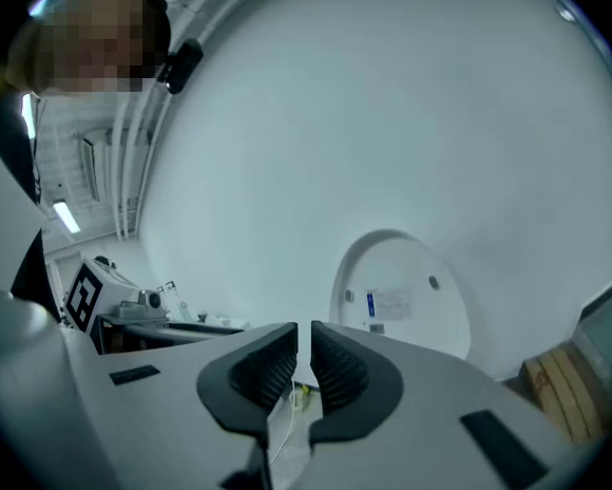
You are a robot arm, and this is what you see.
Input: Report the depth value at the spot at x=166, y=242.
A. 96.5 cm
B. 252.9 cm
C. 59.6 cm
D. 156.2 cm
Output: D
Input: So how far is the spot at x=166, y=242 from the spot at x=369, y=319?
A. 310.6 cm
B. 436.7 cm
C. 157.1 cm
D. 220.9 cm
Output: D
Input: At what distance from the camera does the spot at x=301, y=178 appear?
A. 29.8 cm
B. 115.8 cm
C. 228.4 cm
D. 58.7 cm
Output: D
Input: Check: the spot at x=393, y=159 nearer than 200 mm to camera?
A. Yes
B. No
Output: B
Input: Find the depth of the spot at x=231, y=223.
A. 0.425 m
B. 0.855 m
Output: B
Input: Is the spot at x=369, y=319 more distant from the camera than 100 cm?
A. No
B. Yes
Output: A
